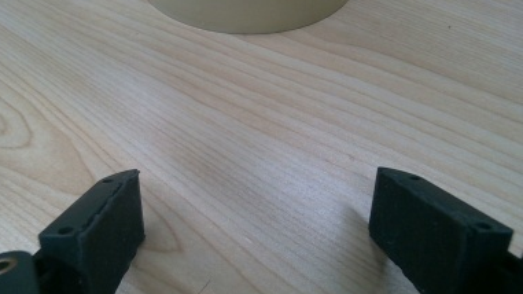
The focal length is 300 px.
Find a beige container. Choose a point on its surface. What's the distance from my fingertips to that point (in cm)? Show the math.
Where the fingertips would meet: pixel (254, 186), depth: about 11.2 cm
Beige container: pixel (245, 15), depth: about 14.1 cm
Forward = object depth - fingertip depth = 14.1 - 11.2 = 2.9 cm
Right of the fingertips: about -0.2 cm
Down from the fingertips: about -7.9 cm
Distance = sqrt(forward^2 + right^2 + down^2) = sqrt(2.9^2 + (-0.2)^2 + (-7.9)^2) = 8.4 cm
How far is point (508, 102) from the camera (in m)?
0.129
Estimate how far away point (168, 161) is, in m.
0.114
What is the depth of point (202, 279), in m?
0.093
